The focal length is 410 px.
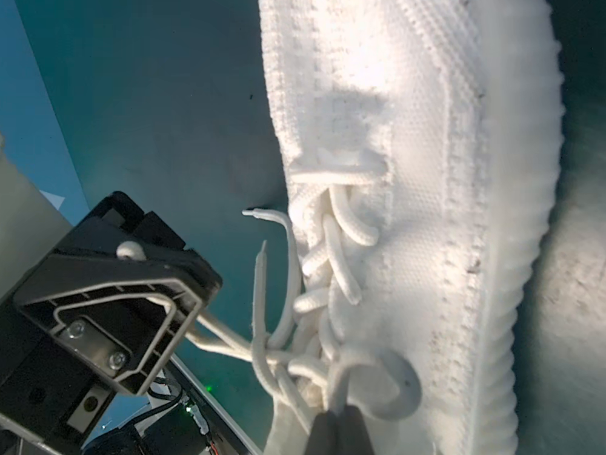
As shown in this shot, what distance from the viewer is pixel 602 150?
10.2cm

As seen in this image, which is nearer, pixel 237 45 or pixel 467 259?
pixel 467 259

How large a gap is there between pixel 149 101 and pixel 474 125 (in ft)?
0.90

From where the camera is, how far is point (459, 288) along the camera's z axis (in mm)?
119

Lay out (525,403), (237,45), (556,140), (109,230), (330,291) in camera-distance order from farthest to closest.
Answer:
(237,45) > (109,230) > (525,403) > (330,291) > (556,140)

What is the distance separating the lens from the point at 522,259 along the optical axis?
0.373 feet

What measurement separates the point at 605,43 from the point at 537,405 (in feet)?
0.40

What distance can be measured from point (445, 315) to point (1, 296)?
180 millimetres

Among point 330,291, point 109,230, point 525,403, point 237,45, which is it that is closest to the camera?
point 330,291

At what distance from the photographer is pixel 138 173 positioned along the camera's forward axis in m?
0.40

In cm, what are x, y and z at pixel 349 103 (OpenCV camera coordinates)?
(1.5, -3.7, 12.5)

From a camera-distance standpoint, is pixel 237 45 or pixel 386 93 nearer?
pixel 386 93

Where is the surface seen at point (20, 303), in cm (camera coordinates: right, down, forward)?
(-10.6, 2.6, 16.5)

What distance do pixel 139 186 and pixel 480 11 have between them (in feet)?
1.24

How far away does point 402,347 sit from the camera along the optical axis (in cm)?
13.2

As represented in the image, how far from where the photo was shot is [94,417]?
0.638 feet

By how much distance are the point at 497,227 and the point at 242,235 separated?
0.647 feet

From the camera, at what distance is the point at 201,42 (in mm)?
227

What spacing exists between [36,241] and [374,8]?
17.6cm

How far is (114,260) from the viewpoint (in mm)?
156

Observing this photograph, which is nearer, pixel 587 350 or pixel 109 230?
pixel 587 350

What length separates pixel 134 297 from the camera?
0.511 feet

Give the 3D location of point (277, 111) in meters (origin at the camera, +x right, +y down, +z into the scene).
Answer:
(-0.008, -0.036, 0.134)
